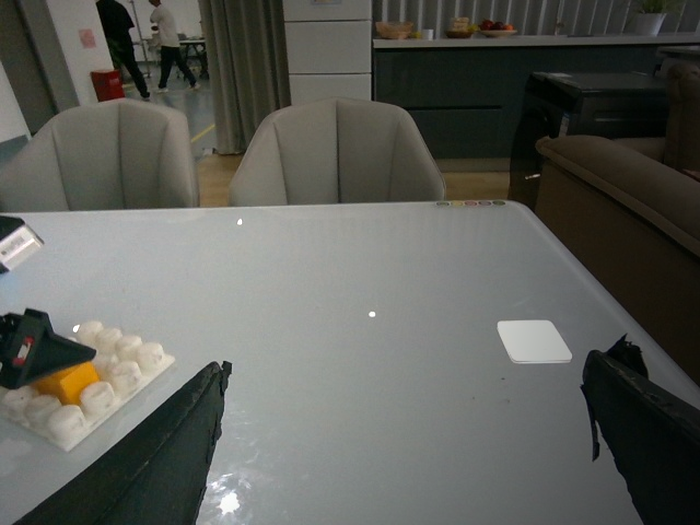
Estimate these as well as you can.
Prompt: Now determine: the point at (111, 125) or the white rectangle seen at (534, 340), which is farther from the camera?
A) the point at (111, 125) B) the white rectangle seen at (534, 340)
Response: A)

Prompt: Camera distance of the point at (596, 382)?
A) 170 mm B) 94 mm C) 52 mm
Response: B)

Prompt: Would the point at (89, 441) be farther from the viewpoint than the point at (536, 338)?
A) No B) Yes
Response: A)

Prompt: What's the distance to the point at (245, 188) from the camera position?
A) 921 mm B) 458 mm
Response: A)

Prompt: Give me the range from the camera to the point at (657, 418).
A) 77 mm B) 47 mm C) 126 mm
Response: A)

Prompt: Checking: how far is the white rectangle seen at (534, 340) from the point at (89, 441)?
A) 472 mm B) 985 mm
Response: A)

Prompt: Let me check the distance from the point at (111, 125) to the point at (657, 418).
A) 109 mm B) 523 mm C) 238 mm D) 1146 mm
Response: D)

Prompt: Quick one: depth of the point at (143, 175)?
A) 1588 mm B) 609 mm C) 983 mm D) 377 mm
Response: C)

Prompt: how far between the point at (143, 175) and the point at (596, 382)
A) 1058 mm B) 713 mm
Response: A)

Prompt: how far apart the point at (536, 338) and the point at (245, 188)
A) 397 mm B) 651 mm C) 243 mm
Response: B)

